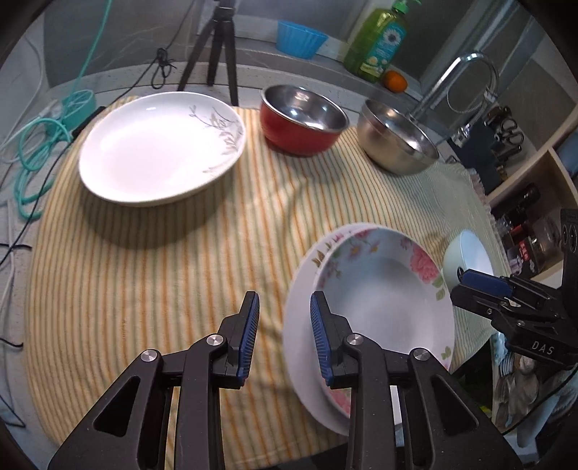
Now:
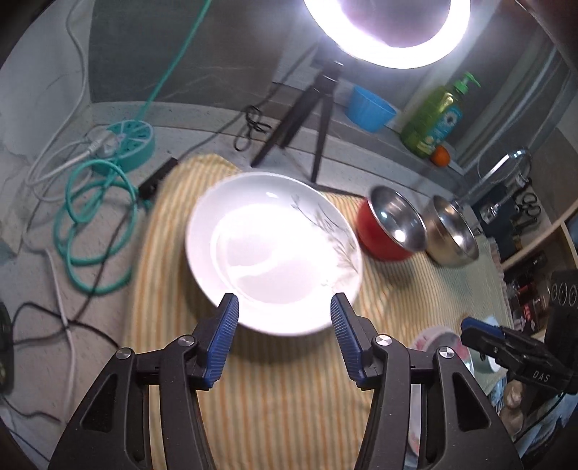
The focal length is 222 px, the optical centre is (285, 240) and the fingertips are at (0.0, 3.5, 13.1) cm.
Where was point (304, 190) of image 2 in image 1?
[201, 99]
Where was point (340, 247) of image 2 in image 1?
[230, 138]
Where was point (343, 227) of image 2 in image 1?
[234, 120]
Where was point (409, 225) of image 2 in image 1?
[322, 113]
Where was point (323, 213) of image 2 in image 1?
[217, 114]
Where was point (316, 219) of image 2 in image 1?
[211, 121]
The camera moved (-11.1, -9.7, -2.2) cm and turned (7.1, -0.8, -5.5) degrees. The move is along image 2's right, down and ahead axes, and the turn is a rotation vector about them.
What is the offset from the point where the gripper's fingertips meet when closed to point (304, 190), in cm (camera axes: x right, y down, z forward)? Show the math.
Same point in image 1: (201, 99)
Lens distortion: too large to triangulate
Depth ~ 26.7 cm
Right of the camera = (x - centre x) * depth / focal length = (304 - 285) * 26.7 / 222 = 2.3 cm
Down from the camera = (y - centre y) * depth / focal length = (190 - 240) * 26.7 / 222 = -6.0 cm
From the fingertips = (right, down, depth) - fingertips = (2.3, -6.0, 26.7) - (0.0, 3.5, 13.1) = (2.3, -9.5, 13.6) cm
Would closing now pinch that exact spot? no
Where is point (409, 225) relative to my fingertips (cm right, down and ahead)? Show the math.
Same point in image 1: (322, 113)
Lens distortion: too large to triangulate
Depth ~ 29.9 cm
Right of the camera ~ 18.9 cm
Down from the camera ~ -2.3 cm
From the fingertips = (right, down, depth) - fingertips = (18.9, -2.3, 29.9) - (0.0, 3.5, 13.1) = (18.9, -5.8, 16.8) cm
Would closing now pinch that exact spot? no
